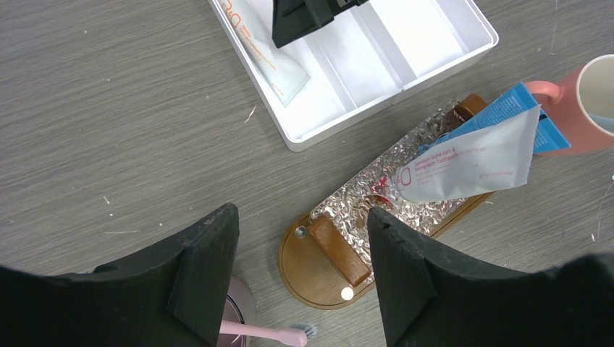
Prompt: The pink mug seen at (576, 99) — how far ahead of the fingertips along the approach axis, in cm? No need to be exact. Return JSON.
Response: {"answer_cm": 15}

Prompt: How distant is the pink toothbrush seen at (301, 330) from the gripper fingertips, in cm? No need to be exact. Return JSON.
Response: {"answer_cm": 10}

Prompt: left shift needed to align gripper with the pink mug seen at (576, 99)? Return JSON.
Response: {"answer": false}

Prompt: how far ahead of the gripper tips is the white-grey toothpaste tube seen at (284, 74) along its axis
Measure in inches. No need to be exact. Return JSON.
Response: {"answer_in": 9}

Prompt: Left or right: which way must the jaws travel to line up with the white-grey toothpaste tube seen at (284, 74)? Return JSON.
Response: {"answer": "left"}

